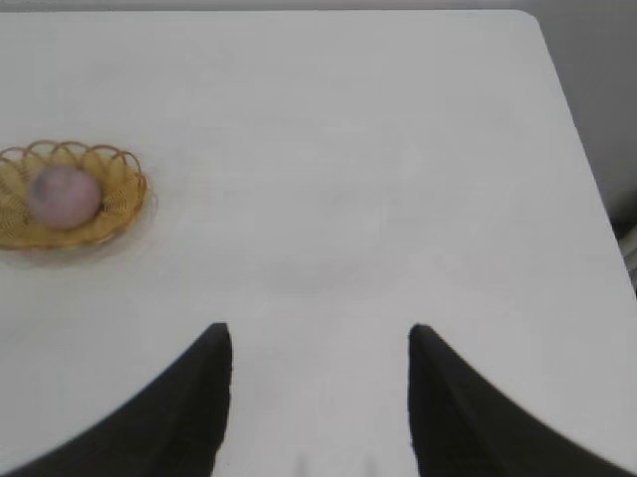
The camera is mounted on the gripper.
Input: Looking at this photo, is the surface at <583, 330> farther from the camera than the surface at <345, 16>? (yes/no)
Output: No
Input: How far back is the surface at <96, 135> relative to the surface at <156, 450>, as seen by the camera in centimeters?
Output: Approx. 50.0 centimetres
Input: At what distance from the camera does the surface at <80, 47> appear in centimeters?
Output: Approx. 64.9 centimetres
